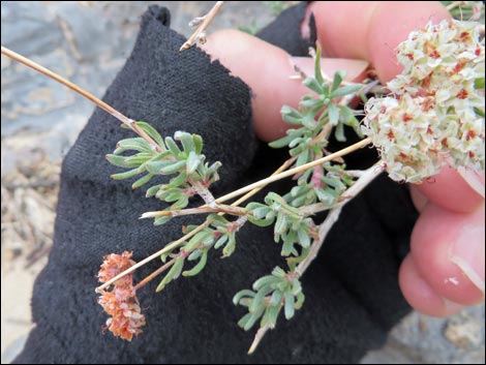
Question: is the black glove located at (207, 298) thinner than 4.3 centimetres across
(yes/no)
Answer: no

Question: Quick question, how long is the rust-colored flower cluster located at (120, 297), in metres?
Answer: about 0.016 metres

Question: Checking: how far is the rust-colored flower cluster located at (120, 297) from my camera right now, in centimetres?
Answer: about 15.0 centimetres

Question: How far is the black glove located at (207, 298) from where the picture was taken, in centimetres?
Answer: about 20.5 centimetres

